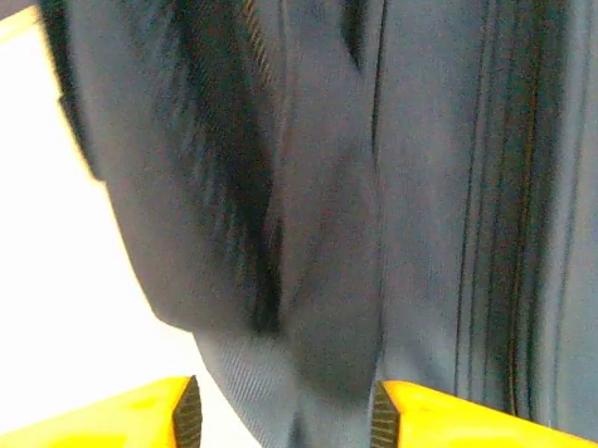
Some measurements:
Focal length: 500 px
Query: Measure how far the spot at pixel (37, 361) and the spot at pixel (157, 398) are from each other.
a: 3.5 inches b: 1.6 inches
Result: a
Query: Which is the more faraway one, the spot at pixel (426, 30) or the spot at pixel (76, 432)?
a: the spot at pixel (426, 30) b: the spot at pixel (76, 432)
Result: a
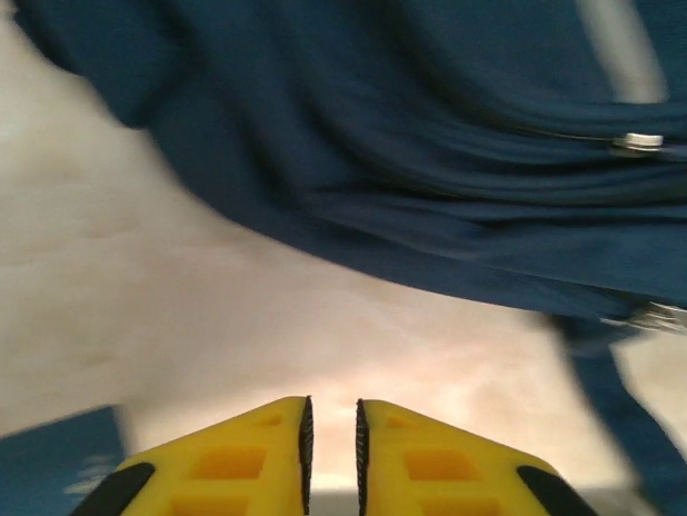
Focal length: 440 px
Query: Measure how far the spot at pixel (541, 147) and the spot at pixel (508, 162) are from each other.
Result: 0.4 inches
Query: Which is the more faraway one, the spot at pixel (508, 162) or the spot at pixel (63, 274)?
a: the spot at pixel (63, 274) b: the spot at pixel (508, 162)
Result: a
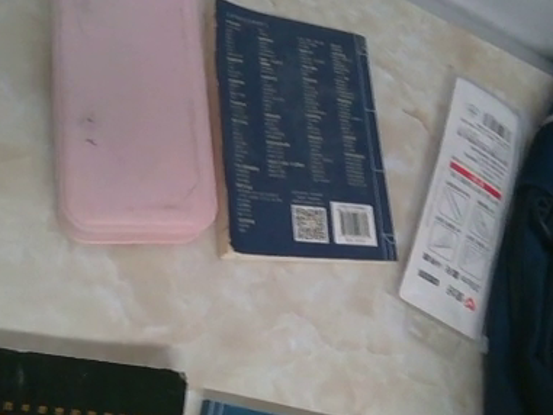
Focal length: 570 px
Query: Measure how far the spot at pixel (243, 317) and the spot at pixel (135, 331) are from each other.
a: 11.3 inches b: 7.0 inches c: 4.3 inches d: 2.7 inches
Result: d
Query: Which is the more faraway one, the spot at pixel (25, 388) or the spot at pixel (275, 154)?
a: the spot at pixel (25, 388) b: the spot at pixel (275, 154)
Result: b
